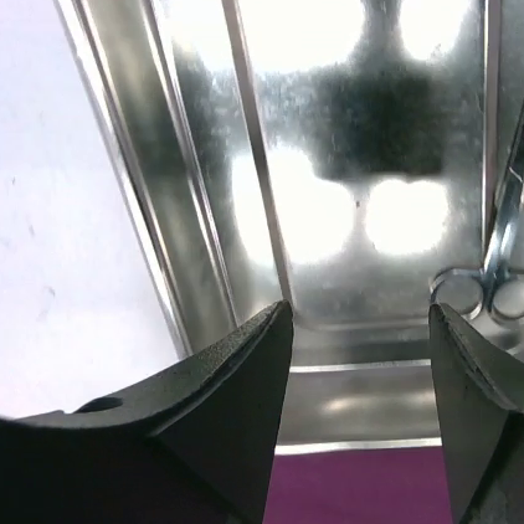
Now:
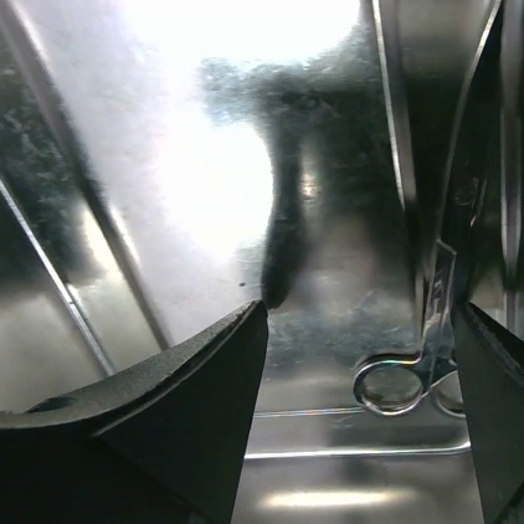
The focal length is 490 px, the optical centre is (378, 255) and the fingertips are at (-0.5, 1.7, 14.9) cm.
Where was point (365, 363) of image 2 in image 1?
[440, 275]
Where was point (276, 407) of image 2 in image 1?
[361, 316]
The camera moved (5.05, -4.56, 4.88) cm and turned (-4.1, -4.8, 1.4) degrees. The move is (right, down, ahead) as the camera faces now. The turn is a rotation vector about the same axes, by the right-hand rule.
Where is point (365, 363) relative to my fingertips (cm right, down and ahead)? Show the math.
In image 1: (440, 275)
Lens distortion: small
Without the rotation = (440, 275) rotated by (4.1, 4.8, -1.4) degrees = (482, 238)
Shift in y = 238 - 363 = -125 px
Pixels from centre = 238 - 255 = -17 px
Depth = (focal length * move down - pixels from centre * move ahead) / shift = (490 * (-4.56) - (-17) * 4.88) / (-125) = (-2234.4 - (-82.96)) / (-125) = -2151.44 / (-125) = 17.2 cm
Right of the camera = (x - centre x) * depth / focal length = (365 - 378) * 17.2 / 490 = -0.5 cm
Down from the camera = (y - centre y) * depth / focal length = (363 - 255) * 17.2 / 490 = 3.8 cm
From the fingertips = (right, down, depth) - fingertips = (-0.5, 3.8, 17.2) - (-0.5, 1.7, 14.9) = (0.0, 2.1, 2.3) cm
Would the fingertips close on that exact spot? no
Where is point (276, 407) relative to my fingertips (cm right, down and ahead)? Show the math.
In image 1: (361, 316)
Lens distortion: small
Without the rotation = (361, 316) rotated by (4.1, 4.8, -1.4) degrees = (403, 281)
Shift in x = 403 - 276 = 127 px
Pixels from centre = 403 - 378 = 25 px
Depth = (focal length * move right - pixels from centre * move ahead) / shift = (490 * 5.05 - 25 * 4.88) / 127 = (2474.5 - 122) / 127 = 2352.5 / 127 = 18.5 cm
Right of the camera = (x - centre x) * depth / focal length = (276 - 378) * 18.5 / 490 = -3.9 cm
Down from the camera = (y - centre y) * depth / focal length = (407 - 255) * 18.5 / 490 = 5.7 cm
From the fingertips = (right, down, depth) - fingertips = (-3.9, 5.7, 18.5) - (-0.5, 1.7, 14.9) = (-3.4, 4.0, 3.6) cm
Would the fingertips close on that exact spot? no
